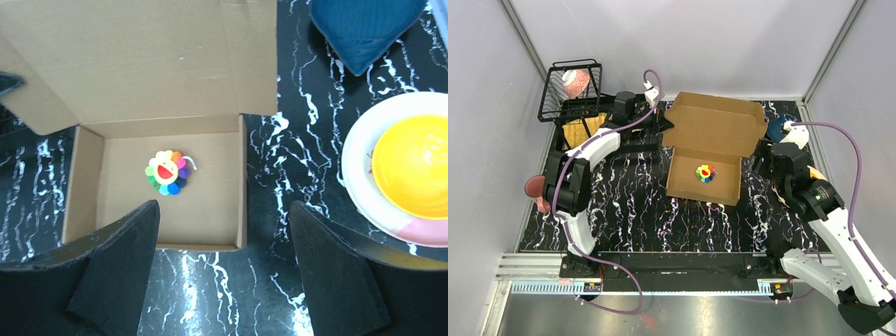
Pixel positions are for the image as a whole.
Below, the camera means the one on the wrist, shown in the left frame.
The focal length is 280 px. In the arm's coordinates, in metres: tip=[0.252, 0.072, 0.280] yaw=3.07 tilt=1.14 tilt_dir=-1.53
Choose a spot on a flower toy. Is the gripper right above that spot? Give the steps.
Flower toy: pixel (167, 173)
Going straight down, the gripper lands at: (270, 228)
Error right in the picture ≈ -0.154 m
Error up in the picture ≈ 0.087 m
Picture right, in the arm's axes = (cos(yaw), sin(yaw)) = (cos(3.07), sin(3.07)) = (-0.997, 0.072)
Picture up, in the arm's axes = (-sin(yaw), cos(yaw)) = (-0.072, -0.997)
Move = error right × picture right + error up × picture up = -0.154 × (-0.997, 0.072) + 0.087 × (-0.072, -0.997) = (0.147, -0.098) m
Goal = tip + move = (0.252, 0.072) + (0.147, -0.098) = (0.399, -0.026) m
Distance to move = √(0.147² + (-0.098)²) = 0.177 m
Lined up (within 0.02 m)? 0.177 ≥ 0.02, so no
